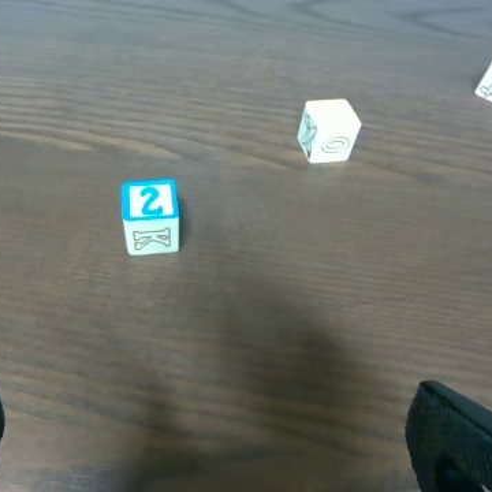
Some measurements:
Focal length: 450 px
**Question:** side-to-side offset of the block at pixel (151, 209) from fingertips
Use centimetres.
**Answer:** Just about 2.7cm left.

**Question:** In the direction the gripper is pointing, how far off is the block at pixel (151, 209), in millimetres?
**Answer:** About 149mm along the axis.

